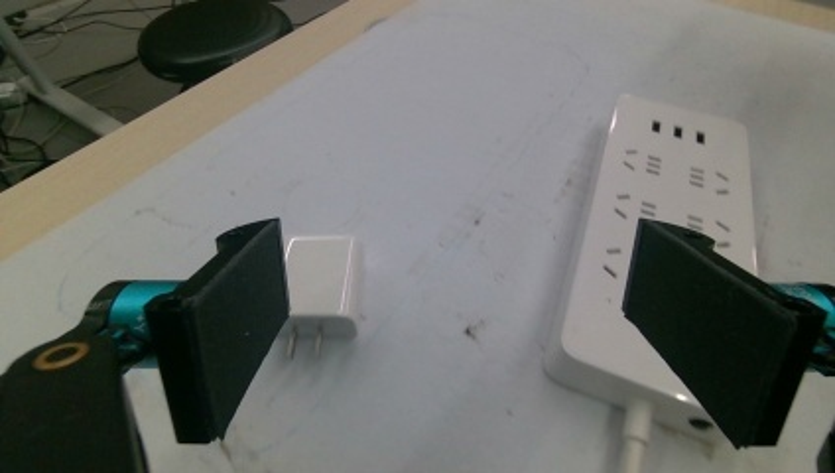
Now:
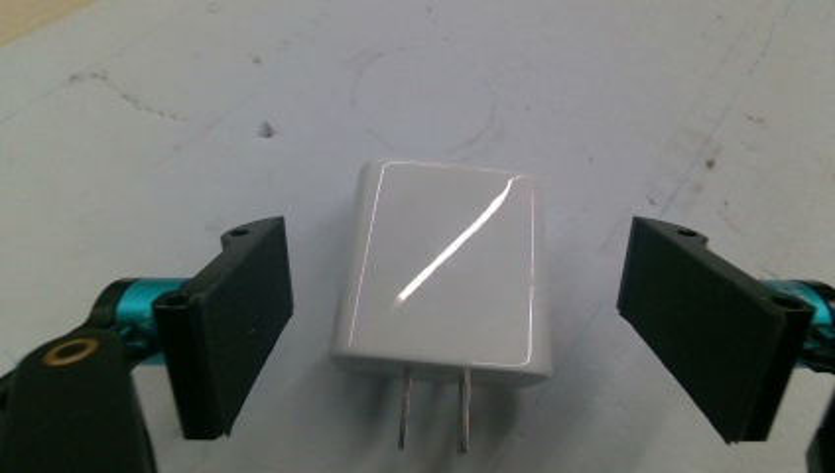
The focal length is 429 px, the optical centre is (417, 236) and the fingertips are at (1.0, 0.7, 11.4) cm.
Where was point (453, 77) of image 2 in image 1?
[339, 191]
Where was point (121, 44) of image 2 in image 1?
[161, 192]
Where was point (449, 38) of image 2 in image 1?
[338, 169]
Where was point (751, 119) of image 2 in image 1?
[505, 195]
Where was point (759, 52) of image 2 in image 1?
[517, 157]
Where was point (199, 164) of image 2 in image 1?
[202, 250]
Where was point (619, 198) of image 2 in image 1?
[422, 244]
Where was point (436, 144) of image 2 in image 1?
[326, 227]
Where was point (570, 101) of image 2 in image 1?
[402, 196]
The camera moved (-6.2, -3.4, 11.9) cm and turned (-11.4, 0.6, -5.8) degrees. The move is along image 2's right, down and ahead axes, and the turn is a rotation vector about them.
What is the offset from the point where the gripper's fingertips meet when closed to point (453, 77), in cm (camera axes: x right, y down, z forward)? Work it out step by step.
Same point in image 1: (339, 191)
Lens distortion: small
Corrected for the turn = (339, 191) rotated by (11.4, -0.6, 5.8) degrees = (340, 93)
Shift in x = 340 - 453 = -113 px
Pixels from centre = 340 - 417 = -77 px
Depth = (focal length × move right - pixels from centre × move ahead) / shift = (429 × (-6.2) - (-77) × 11.9) / (-113) = (-2659.8 - (-916.3)) / (-113) = -1743.5 / (-113) = 15.4 cm
Right of the camera = (x - centre x) × depth / focal length = (453 - 417) × 15.4 / 429 = 1.3 cm
Down from the camera = (y - centre y) × depth / focal length = (77 - 236) × 15.4 / 429 = -5.7 cm
From the fingertips = (right, down, depth) - fingertips = (1.3, -5.7, 15.4) - (1.0, 0.7, 11.4) = (0.3, -6.4, 4.0) cm
Would the fingertips close on that exact spot? no
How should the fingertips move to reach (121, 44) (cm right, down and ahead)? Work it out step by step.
Same point in image 1: (161, 192)
Lens distortion: small
Corrected for the turn = (161, 192) rotated by (11.4, -0.6, 5.8) degrees = (153, 74)
Shift in x = 153 - 121 = 32 px
Pixels from centre = 153 - 417 = -264 px
Depth = (focal length × move right - pixels from centre × move ahead) / shift = (429 × (-6.2) - (-264) × 11.9) / 32 = (-2659.8 - (-3141.6)) / 32 = 481.8 / 32 = 15.1 cm
Right of the camera ≈ -10.6 cm
Down from the camera ≈ -6.8 cm
From the fingertips = (right, down, depth) - fingertips = (-10.6, -6.8, 15.1) - (1.0, 0.7, 11.4) = (-11.6, -7.5, 3.7) cm
Would the fingertips close on that exact spot? no
